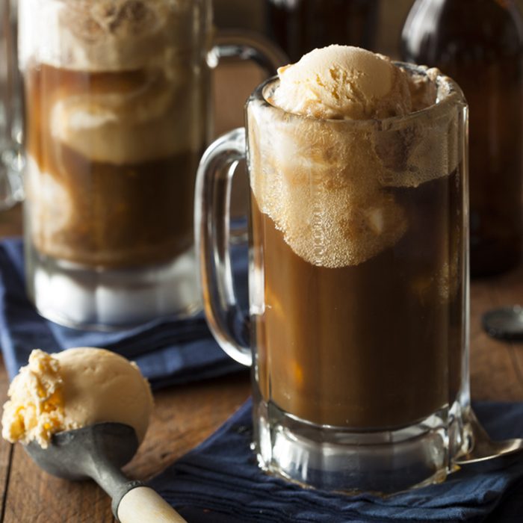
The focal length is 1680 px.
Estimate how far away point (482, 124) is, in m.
0.86
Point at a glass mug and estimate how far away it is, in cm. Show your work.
Pixel: (347, 288)
Edges: (332, 121), (365, 489)
Size in the image = sqrt((365 - 332)^2 + (489 - 121)^2) = 369 px
Real size: about 14.3 cm
Depth = focal length * real size / size in the image = 1680 * 14.3 / 369 = 65.1 cm
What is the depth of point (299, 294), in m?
0.65
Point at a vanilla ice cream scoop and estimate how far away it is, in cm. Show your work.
Pixel: (343, 85)
Edges: (280, 84), (409, 88)
Size in the image = sqrt((409 - 280)^2 + (88 - 84)^2) = 129 px
Real size: about 4.8 cm
Depth = focal length * real size / size in the image = 1680 * 4.8 / 129 = 62.5 cm
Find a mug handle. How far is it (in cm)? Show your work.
Pixel: (219, 244)
Edges: (214, 141), (228, 354)
Size in the image = sqrt((228 - 214)^2 + (354 - 141)^2) = 213 px
Real size: about 9.1 cm
Depth = focal length * real size / size in the image = 1680 * 9.1 / 213 = 71.8 cm
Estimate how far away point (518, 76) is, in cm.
85.8
